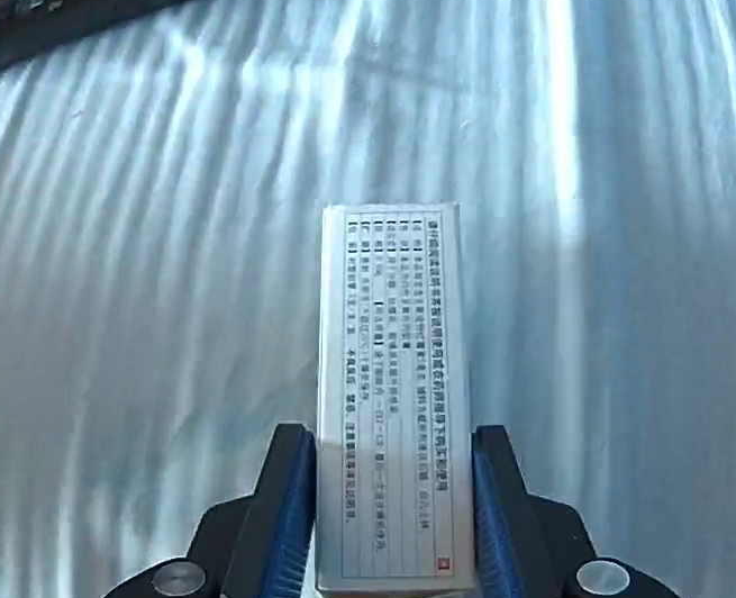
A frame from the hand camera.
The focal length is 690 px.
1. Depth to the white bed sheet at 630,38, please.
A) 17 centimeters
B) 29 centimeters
A)
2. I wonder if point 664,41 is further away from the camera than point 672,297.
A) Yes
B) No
A)
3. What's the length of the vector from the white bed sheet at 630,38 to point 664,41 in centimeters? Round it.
1 centimeter
